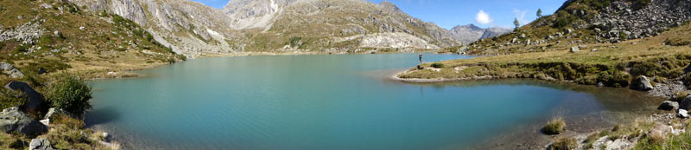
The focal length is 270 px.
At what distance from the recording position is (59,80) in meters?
21.5

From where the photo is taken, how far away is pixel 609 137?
39.6ft

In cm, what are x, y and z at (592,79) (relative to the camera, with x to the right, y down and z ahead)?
(2942, 51, 3256)

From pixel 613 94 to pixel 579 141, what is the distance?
18530 mm

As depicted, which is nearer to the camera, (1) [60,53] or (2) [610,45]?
(2) [610,45]

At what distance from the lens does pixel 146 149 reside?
16.5 metres

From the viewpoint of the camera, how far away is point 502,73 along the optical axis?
43312mm

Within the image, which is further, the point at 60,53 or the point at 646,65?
the point at 60,53

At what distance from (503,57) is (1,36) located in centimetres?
13392

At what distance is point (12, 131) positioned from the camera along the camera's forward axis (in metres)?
13.1

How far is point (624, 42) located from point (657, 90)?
52.4 m

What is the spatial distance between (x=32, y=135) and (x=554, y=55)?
2592 inches

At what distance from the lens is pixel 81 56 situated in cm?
7844

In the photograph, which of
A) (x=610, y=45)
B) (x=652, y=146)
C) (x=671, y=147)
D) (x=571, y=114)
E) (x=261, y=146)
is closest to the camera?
(x=671, y=147)

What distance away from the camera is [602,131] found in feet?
46.6

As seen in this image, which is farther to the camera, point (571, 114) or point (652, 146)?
point (571, 114)

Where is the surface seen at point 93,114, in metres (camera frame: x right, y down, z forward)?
(-22.55, 3.56, 24.53)

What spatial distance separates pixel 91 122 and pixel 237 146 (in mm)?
14469

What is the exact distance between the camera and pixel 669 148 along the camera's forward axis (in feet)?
19.0

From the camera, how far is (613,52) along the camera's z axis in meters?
44.9

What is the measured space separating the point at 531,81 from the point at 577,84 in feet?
17.5

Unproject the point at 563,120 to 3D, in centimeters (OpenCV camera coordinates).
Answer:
(1477, 304, 1855)

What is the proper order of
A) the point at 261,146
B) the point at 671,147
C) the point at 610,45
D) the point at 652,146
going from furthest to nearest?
1. the point at 610,45
2. the point at 261,146
3. the point at 652,146
4. the point at 671,147
